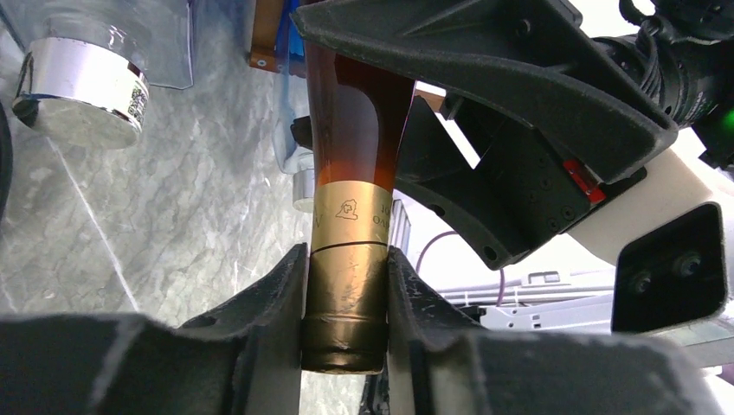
> Can you estimate how far the silver cap near [82, 91] is from the wine bottle near [350, 112], in inches? Leave out the unit.
3.2
> In the actual world, the spot at pixel [19, 158] is how far from the spot at pixel [700, 22], in inches? Leave out the unit.
11.7
> What's the z-distance of the spot at pixel [507, 245] from the camera, in inches? Leave out the unit.
6.7
> Which one is farther, camera-wise: the wine bottle near [350, 112] or the spot at pixel [706, 69]?
spot at pixel [706, 69]
> I want to know how far the spot at pixel [507, 245] is from the spot at pixel [691, 201]. (in inches) Leave out the unit.
2.6
> please estimate depth for the silver cap near [82, 91]
(in inches) Leave out the unit.
4.3
